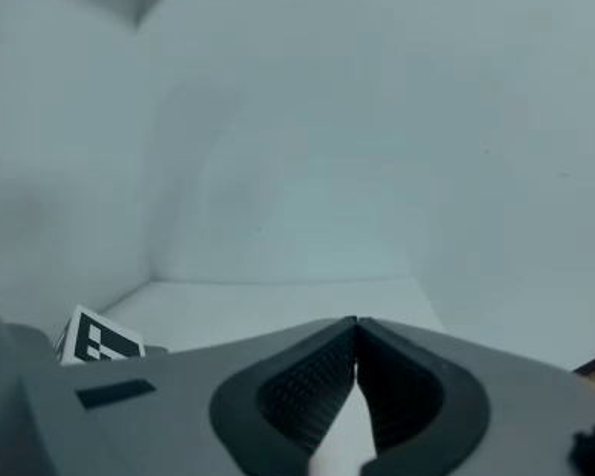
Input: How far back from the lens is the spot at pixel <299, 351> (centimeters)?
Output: Roughly 8.0 cm.
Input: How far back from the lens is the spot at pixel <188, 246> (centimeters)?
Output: Roughly 68.4 cm.
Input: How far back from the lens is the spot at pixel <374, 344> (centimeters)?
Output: Roughly 8.9 cm.
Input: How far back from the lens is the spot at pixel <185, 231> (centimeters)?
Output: Roughly 67.1 cm.
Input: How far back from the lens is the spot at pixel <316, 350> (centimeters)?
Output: Roughly 8.2 cm.
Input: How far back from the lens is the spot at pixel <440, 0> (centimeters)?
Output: Roughly 31.6 cm.
